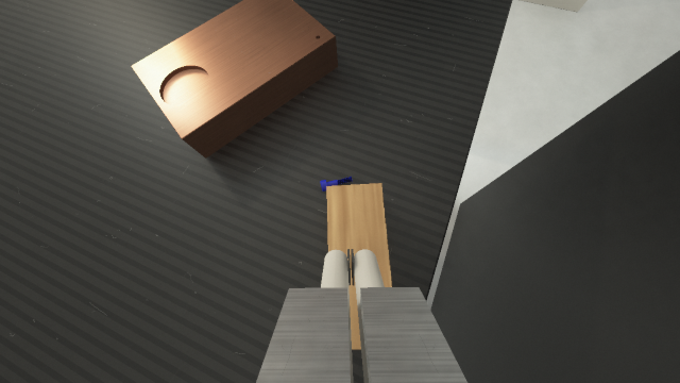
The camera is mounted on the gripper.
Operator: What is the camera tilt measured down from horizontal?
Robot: 71 deg.
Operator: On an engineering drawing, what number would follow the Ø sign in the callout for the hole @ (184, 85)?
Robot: 5.4 cm.
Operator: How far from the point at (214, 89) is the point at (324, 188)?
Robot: 15.5 cm.
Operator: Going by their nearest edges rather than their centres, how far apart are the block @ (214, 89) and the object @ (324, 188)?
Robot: 11.0 cm.
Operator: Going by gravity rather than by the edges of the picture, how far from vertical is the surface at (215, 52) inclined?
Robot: 90 deg.
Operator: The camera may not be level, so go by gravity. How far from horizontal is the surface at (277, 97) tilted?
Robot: 90 deg.
